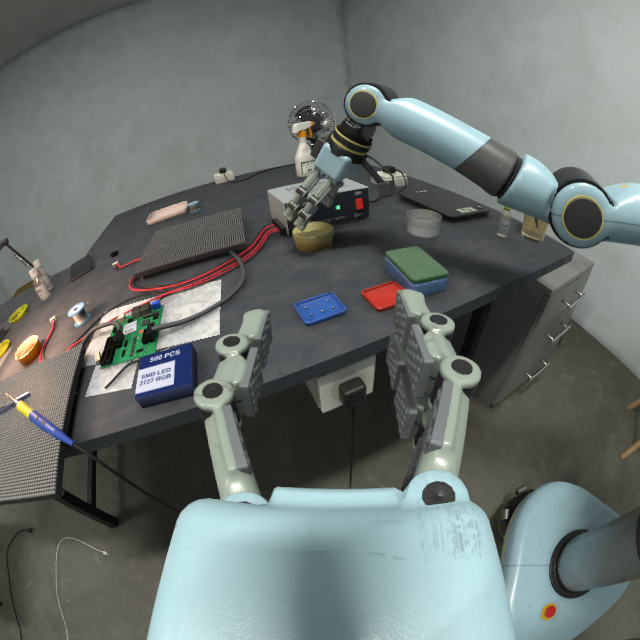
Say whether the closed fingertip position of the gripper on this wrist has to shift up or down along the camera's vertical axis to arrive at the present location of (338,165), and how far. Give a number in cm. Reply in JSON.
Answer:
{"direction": "up", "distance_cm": 23.8}

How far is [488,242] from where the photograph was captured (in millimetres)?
533

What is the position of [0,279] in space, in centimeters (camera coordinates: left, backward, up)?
(386.3, -197.8, 49.0)

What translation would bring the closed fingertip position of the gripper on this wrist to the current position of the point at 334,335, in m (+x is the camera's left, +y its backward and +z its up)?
(-0.012, -0.215, -0.012)

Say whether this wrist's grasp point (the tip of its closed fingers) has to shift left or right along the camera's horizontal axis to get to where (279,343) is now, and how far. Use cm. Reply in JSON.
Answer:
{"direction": "left", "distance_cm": 5.6}

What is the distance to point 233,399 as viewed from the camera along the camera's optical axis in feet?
0.321

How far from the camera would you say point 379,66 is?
2.005m

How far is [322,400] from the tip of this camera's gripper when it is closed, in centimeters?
26.1

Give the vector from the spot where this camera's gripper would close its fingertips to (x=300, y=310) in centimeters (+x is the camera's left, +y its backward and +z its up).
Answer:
(3.2, -25.4, 2.0)

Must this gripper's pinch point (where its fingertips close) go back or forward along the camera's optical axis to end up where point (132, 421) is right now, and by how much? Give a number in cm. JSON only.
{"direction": "forward", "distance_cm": 13.0}

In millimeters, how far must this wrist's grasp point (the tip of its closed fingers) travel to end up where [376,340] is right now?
213

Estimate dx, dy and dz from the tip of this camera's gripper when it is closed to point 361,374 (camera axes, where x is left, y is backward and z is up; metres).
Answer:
(-0.050, -0.240, -0.066)

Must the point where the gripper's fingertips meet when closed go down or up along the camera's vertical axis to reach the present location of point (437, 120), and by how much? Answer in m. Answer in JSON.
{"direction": "up", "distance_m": 0.259}

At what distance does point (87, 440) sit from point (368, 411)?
99.4cm

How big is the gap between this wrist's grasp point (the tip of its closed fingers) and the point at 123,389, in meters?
0.320

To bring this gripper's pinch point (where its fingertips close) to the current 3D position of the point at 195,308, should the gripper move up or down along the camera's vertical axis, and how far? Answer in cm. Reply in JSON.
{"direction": "up", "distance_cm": 2.5}

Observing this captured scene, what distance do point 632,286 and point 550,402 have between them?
0.827 m

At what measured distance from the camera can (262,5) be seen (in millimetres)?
1672

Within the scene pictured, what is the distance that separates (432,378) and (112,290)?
651 millimetres

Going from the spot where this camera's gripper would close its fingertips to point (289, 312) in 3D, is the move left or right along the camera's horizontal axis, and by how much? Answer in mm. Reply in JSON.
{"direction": "left", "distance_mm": 48}
